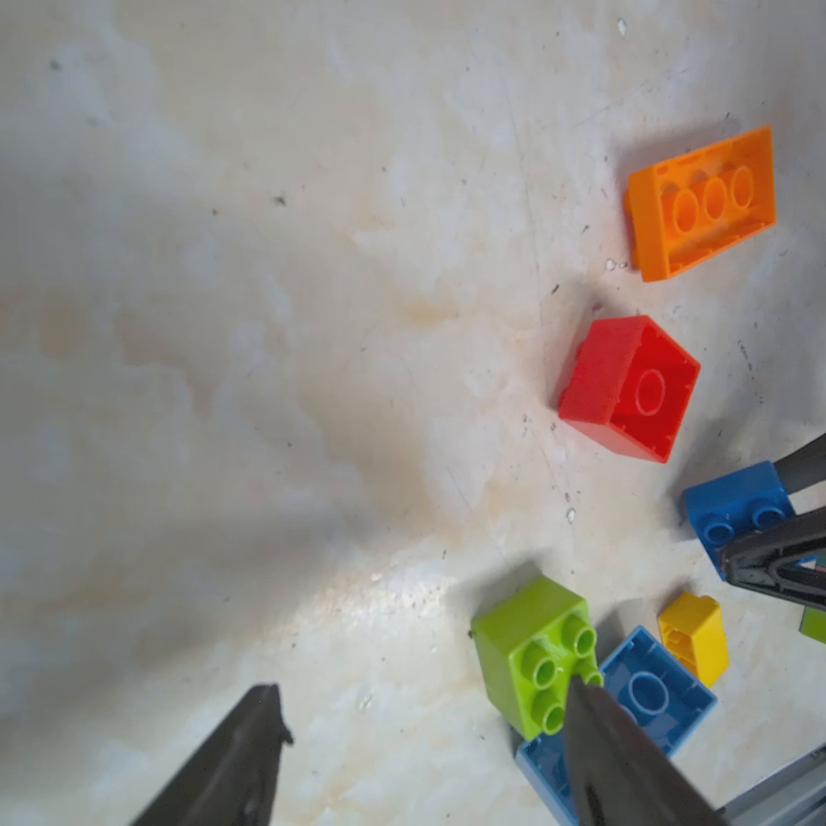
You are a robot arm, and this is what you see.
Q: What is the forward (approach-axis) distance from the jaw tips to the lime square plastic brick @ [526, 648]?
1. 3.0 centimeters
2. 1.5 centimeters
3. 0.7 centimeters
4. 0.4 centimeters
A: 1. 3.0 centimeters
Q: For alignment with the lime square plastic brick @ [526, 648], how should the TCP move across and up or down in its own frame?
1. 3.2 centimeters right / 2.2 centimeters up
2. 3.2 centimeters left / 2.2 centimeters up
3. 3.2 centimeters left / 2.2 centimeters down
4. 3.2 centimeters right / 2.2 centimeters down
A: 4. 3.2 centimeters right / 2.2 centimeters down
